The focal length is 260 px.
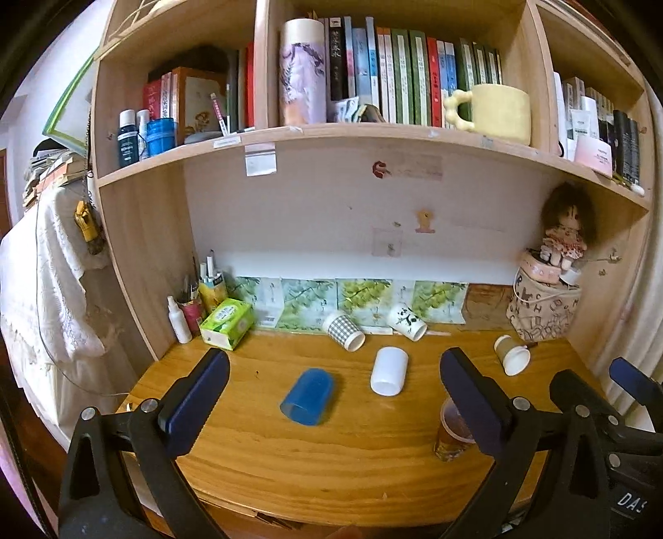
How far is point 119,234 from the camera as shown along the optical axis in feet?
1.270

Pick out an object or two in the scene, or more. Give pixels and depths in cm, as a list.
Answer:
- blue cup (307, 397): 38.9 cm

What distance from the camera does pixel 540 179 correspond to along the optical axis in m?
0.462

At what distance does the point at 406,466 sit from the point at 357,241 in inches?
19.67

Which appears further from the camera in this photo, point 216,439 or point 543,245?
point 543,245

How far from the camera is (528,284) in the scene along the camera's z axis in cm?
51.5

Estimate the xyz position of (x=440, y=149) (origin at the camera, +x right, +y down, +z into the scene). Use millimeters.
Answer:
(244, -288, 488)

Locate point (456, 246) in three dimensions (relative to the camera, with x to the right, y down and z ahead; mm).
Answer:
(312, -78, 587)

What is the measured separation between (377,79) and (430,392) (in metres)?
0.576

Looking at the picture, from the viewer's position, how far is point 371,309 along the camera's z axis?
2.295 feet

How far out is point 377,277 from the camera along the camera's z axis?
65.5cm

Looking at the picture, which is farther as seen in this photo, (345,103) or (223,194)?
(223,194)

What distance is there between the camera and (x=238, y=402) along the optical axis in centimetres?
43.1

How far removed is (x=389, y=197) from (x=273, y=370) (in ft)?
1.535

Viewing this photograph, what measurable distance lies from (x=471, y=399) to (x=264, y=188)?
2.012 feet

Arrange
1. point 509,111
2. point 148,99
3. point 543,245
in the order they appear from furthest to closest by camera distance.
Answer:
1. point 543,245
2. point 148,99
3. point 509,111

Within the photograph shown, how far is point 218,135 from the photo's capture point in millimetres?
436

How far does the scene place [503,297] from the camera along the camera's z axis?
0.628 metres
